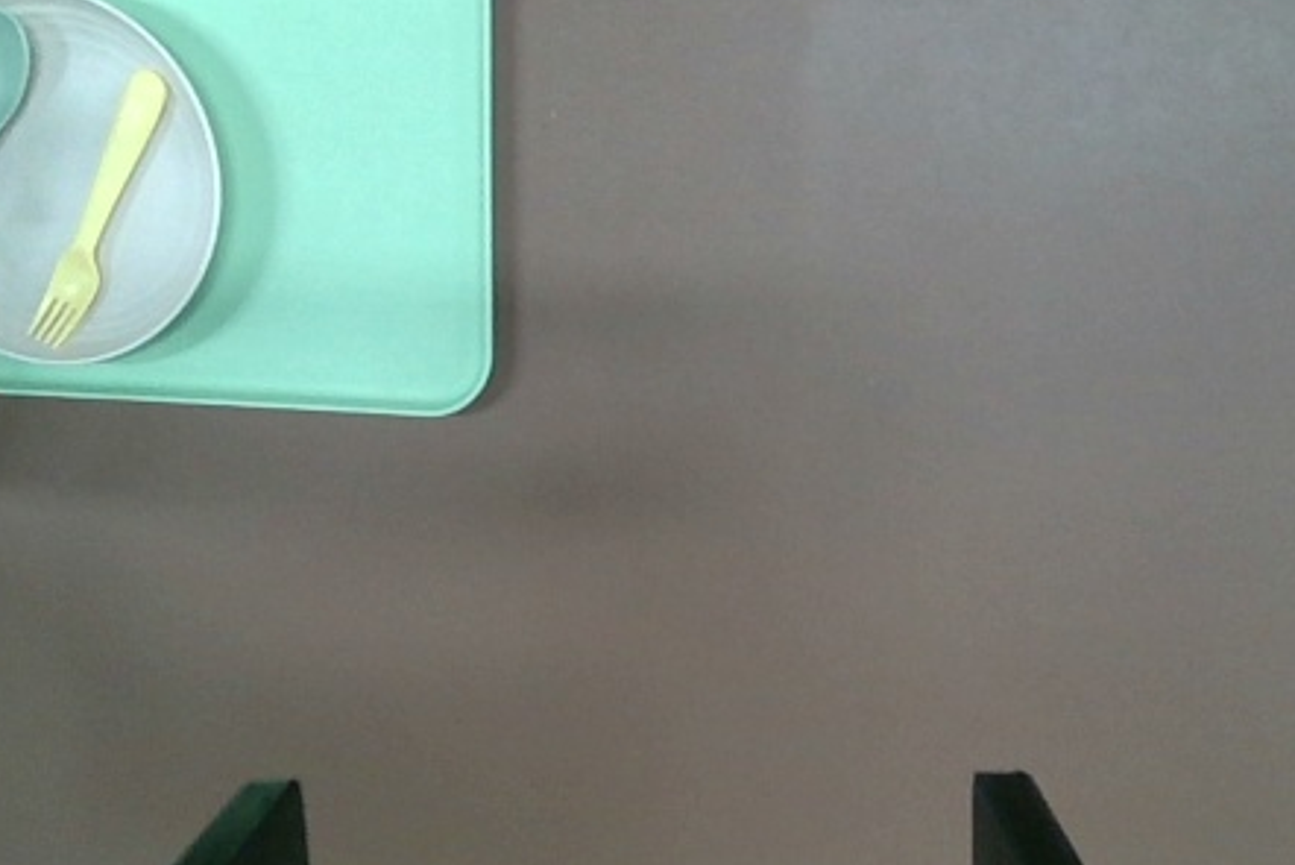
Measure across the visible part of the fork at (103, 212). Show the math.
Real span ≈ 16.2 cm
Edge pixels: (51, 343), (159, 74)
Span in the image = sqrt((159 - 51)^2 + (343 - 74)^2) = 290 px
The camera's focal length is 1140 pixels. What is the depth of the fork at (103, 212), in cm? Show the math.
Depth = focal length * real span / span in the image = 1140 * 16.2 / 290 = 63.7 cm
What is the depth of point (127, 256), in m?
0.61
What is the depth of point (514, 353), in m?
0.61
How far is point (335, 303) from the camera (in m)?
0.61
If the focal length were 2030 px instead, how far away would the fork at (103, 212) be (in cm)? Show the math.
Depth = focal length * real span / span in the image = 2030 * 16.2 / 290 = 113.4 cm
